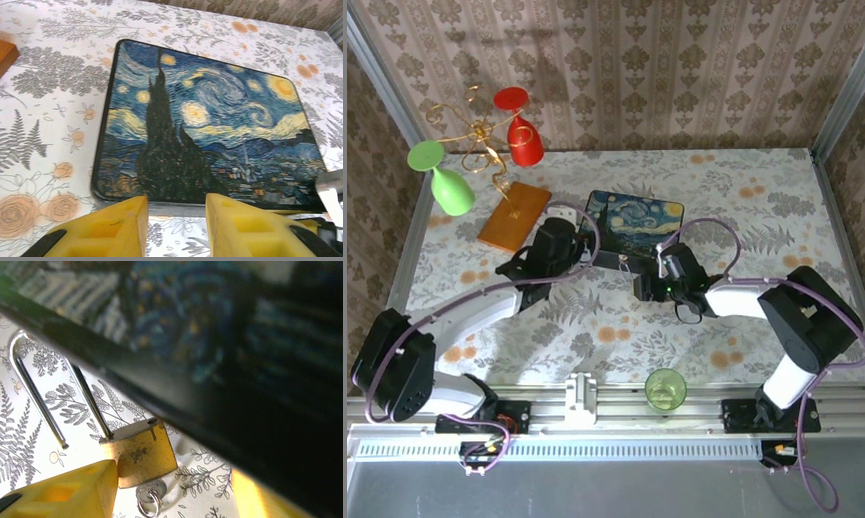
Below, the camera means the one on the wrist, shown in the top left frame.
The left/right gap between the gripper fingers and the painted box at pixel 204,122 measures 3 cm to the right.
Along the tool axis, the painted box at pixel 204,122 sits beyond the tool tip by 12 cm.
